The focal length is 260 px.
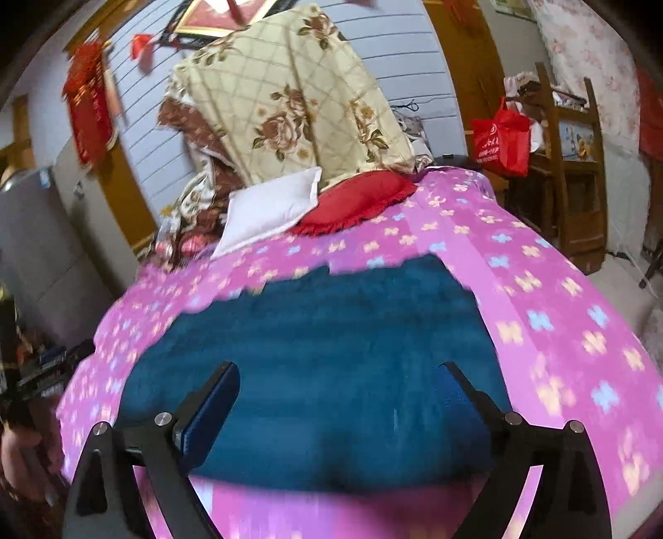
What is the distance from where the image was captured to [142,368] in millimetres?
344

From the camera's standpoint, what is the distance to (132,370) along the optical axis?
1.126ft

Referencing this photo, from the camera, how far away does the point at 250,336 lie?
0.288m

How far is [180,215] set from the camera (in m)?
1.021

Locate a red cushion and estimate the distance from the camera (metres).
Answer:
(356, 198), 0.736 metres

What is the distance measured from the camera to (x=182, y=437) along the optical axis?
60 mm

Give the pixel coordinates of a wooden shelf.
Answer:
(571, 166)

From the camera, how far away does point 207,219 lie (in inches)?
39.14

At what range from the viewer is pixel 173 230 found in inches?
39.91

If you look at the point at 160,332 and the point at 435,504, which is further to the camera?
the point at 160,332

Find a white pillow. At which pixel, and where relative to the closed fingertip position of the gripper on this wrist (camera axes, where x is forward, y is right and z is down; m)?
[274,207], offset (0.706, -0.207, -0.340)

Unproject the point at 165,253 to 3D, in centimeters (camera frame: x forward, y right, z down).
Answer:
(105.8, -83.2, -20.2)

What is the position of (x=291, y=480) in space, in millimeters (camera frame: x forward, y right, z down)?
(173, -35, 156)

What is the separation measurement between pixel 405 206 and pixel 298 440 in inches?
26.70

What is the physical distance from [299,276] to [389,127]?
73.4cm

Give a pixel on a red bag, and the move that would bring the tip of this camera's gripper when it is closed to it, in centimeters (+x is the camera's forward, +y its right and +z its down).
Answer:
(502, 137), offset (60.3, 68.8, -68.2)

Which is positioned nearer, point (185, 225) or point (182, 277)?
point (182, 277)

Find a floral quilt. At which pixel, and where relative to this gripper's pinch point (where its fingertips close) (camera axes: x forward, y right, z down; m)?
(289, 95), offset (0.683, -0.185, -0.863)

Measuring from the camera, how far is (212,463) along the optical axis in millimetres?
192

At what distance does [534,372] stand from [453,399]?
0.760 ft

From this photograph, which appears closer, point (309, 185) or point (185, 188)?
point (309, 185)

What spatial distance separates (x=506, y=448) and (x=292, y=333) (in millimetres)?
245
